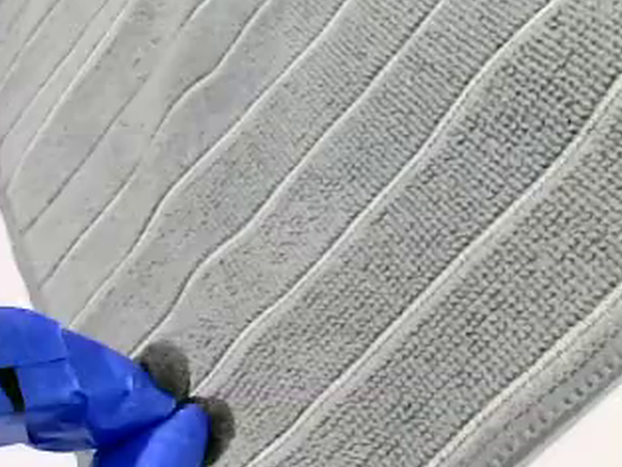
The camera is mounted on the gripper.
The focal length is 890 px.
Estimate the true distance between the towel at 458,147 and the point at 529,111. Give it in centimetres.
~1.3 centimeters
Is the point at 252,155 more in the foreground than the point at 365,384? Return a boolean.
False
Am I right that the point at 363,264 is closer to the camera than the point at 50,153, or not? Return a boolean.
True
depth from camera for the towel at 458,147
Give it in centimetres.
~15.8 centimeters
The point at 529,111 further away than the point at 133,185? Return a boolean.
False
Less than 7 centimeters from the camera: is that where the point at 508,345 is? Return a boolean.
False
